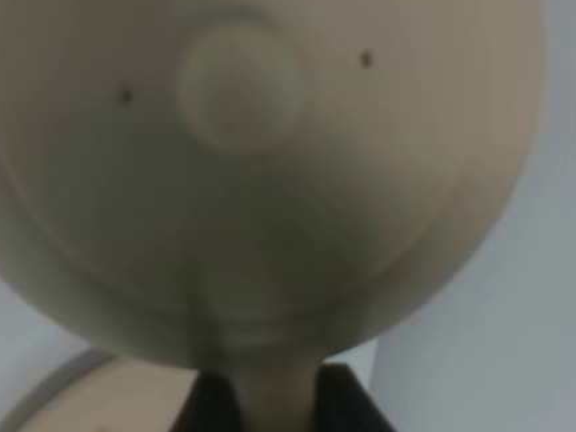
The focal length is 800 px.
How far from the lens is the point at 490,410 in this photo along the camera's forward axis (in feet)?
1.598

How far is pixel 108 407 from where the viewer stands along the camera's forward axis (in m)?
0.295

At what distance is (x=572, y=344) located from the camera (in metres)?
0.417

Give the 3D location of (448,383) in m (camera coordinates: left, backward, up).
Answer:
(-0.096, -0.495, -0.101)

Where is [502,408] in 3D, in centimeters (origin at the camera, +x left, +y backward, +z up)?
(-12.3, -48.0, -11.1)

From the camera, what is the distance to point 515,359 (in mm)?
450

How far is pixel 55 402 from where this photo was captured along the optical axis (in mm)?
275

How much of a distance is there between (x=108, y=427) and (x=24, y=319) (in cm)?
7.1

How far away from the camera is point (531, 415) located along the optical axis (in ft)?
1.535

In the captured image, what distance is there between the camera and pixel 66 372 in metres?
0.276

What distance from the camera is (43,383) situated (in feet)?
0.884

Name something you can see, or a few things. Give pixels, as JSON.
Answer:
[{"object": "brown teapot", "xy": [227, 104]}]
